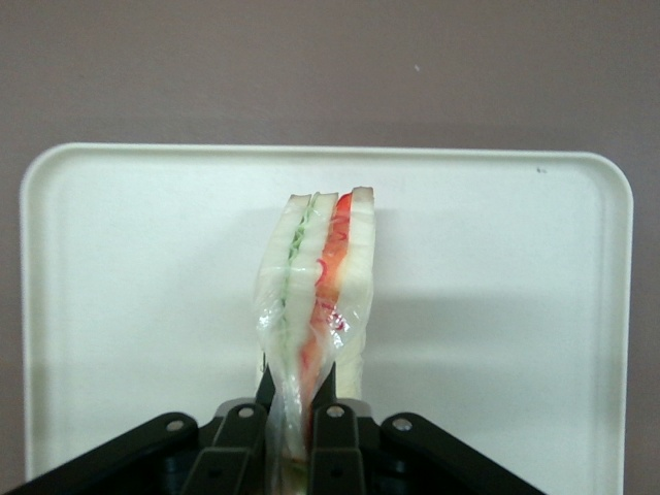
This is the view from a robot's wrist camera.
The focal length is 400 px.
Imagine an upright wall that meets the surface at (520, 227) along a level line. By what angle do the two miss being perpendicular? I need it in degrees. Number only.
0
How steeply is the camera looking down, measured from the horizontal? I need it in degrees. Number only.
88
